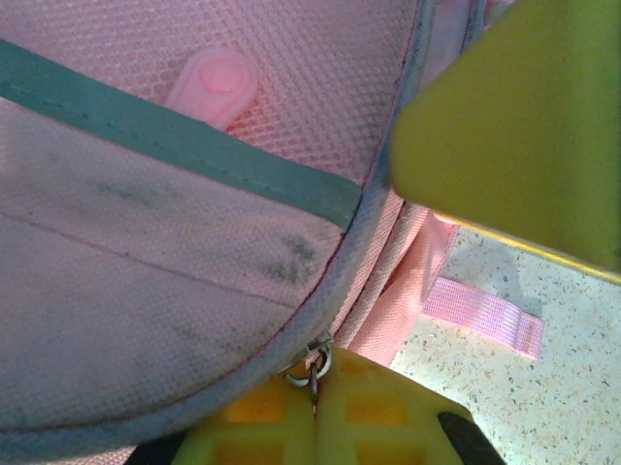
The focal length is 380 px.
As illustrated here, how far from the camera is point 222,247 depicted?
2.91 inches

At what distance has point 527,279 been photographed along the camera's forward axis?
248 mm

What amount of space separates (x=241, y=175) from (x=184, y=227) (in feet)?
0.050

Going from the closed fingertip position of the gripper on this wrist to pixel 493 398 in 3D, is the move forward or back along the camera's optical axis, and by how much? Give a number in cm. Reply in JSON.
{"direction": "forward", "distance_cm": 13.4}

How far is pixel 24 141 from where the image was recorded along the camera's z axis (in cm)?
7.6

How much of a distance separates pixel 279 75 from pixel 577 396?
28.0cm

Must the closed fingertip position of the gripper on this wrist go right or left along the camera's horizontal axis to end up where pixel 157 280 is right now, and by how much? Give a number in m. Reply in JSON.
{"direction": "left", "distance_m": 0.031}

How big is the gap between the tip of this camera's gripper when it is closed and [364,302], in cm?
2.5

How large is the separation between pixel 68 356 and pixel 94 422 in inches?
0.52

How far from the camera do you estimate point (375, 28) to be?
8.9 cm

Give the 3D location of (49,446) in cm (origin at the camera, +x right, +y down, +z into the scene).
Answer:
(-4.4, 3.7, 6.4)

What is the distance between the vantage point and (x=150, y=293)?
73 millimetres

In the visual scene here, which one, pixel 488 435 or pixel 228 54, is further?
pixel 488 435

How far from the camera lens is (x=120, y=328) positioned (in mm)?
71

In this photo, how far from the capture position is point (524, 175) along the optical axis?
42mm

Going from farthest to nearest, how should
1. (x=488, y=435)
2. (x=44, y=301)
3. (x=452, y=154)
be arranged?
(x=488, y=435) > (x=44, y=301) > (x=452, y=154)

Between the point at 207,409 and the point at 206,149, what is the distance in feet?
0.161

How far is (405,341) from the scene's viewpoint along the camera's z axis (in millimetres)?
218

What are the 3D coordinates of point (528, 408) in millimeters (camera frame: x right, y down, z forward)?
(135, 110, 232)

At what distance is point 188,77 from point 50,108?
2.9cm

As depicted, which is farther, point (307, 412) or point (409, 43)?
point (409, 43)

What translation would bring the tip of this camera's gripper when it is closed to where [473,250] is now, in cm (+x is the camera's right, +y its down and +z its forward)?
(10.2, -2.2, 14.7)

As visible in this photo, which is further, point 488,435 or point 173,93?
point 488,435

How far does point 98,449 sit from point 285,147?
6.6 centimetres

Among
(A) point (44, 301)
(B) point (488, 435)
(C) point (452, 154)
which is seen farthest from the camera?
(B) point (488, 435)

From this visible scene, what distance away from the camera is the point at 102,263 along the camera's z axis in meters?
0.075

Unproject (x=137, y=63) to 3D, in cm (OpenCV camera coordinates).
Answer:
(-3.9, -3.8, 8.3)
